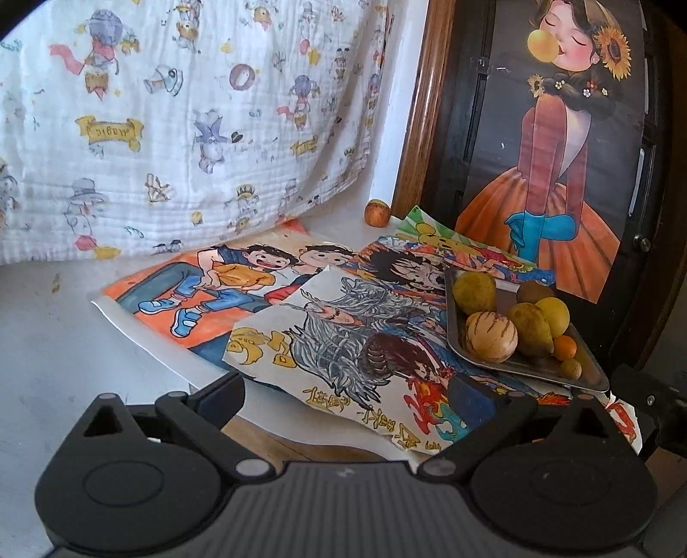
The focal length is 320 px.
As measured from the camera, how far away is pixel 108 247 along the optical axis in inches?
9.44

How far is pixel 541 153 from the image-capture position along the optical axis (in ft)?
2.610

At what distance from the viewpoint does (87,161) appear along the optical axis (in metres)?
0.183

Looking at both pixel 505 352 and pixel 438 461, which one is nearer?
pixel 438 461

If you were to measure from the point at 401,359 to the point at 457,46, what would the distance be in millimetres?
1047

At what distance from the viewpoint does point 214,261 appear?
376 mm

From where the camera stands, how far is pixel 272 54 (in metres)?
0.303

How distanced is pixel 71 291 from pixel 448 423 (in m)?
0.353

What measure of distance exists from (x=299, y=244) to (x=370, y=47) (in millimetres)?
458

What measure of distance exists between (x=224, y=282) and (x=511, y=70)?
1055 mm

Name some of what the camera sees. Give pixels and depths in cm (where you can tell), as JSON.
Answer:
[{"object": "metal tray", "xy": [541, 369], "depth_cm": 28.4}, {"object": "yellow lemon", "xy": [554, 315], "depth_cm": 33.5}, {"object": "white tabletop", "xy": [52, 343]}, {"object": "printed cloth", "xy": [172, 129], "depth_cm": 24.8}, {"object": "striped melon", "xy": [492, 336], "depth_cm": 26.7}]

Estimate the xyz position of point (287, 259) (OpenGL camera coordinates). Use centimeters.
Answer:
(-8.4, 5.6, -45.2)

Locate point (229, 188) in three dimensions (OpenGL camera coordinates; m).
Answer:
(-0.138, 0.130, -0.342)

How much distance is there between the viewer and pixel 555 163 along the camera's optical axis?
2.583 ft

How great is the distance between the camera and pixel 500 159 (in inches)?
33.85

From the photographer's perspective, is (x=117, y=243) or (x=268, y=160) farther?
(x=268, y=160)

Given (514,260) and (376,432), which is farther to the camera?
(514,260)

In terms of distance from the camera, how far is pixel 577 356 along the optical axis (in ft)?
1.035
